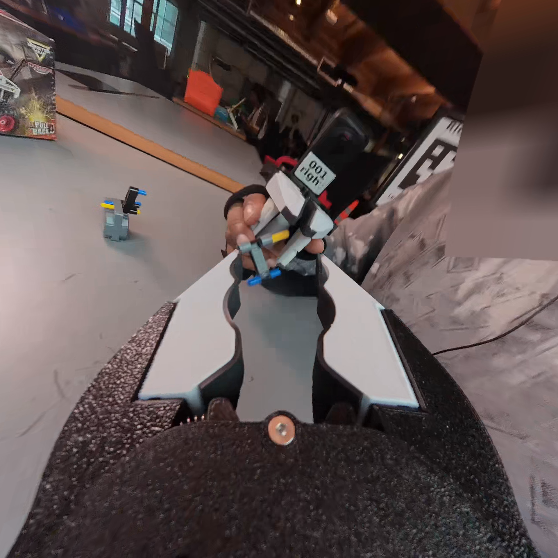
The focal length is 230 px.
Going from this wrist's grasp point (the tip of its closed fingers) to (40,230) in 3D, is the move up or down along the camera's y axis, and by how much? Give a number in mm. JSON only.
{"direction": "up", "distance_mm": 37}

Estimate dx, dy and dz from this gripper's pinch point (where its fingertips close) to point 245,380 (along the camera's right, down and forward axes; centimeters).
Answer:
(-3.2, 11.2, 7.3)

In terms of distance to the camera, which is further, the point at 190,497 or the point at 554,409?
the point at 554,409

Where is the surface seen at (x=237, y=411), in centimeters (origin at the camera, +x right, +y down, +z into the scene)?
(-3.5, 11.3, 19.9)

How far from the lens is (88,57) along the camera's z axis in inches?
107.52

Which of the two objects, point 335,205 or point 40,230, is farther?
point 335,205

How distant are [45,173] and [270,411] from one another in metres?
0.434

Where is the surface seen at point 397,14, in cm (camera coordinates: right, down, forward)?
(147.7, -330.1, 292.7)

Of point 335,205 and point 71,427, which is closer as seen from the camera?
point 71,427

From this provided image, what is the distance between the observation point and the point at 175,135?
73.2 centimetres

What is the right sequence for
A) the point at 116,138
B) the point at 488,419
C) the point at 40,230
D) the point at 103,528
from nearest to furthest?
the point at 103,528 < the point at 488,419 < the point at 40,230 < the point at 116,138

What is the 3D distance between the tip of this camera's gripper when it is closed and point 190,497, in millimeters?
124

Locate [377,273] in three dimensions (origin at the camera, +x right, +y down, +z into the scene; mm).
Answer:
(143, -8, 338)

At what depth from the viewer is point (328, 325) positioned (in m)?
0.095

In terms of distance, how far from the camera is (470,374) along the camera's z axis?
0.189 meters

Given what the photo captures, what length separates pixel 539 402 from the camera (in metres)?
0.153

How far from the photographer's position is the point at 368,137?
0.235m

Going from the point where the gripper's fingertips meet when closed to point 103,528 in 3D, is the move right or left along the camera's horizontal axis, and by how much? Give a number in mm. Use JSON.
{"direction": "left", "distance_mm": 29}

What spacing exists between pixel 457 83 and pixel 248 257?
4.811 meters

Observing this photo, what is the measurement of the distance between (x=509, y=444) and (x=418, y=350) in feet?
0.533

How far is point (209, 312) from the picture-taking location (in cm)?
9.0

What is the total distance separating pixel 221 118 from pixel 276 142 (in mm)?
1459

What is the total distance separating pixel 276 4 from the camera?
4176mm

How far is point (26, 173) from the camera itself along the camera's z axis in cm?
30.8

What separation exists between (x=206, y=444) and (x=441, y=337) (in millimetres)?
238

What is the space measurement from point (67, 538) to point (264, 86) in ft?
19.705

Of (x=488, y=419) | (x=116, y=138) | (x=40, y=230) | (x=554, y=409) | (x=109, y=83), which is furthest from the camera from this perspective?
(x=109, y=83)
